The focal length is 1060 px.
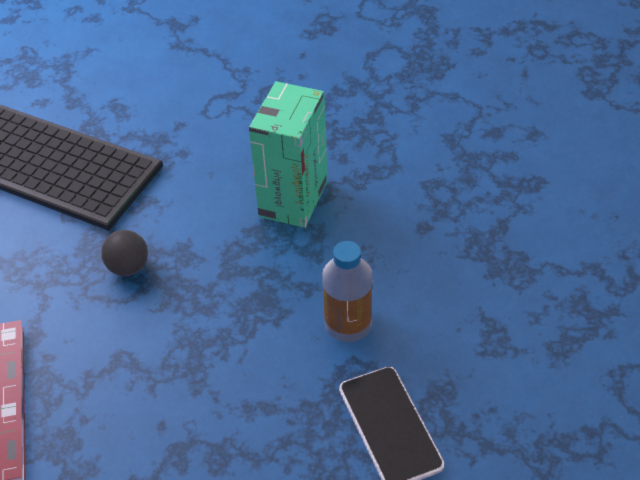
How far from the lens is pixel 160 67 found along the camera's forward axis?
61.95 inches

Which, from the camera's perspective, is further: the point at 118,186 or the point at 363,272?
the point at 118,186

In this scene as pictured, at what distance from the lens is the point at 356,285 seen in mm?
1163

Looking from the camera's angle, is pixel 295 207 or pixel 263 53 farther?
pixel 263 53

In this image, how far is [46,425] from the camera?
1.169 meters

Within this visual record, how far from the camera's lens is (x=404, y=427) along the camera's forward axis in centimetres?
114.4

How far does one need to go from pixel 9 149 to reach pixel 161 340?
1.291 ft

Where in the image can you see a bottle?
[347,294]

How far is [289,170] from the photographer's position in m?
1.281

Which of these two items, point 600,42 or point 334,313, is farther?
point 600,42

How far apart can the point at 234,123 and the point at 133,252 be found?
0.979ft

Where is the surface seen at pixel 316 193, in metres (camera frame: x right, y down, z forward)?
(-0.005, -0.060, 1.365)

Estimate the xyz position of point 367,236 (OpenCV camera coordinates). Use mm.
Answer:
(60, -4, 1339)

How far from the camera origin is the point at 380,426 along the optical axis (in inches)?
45.10

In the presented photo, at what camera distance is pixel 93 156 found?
1427 mm

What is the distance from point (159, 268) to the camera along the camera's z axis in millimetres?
1314

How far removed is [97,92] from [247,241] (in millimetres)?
375

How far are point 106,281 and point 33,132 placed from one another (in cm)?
28.7

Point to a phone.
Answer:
(391, 426)
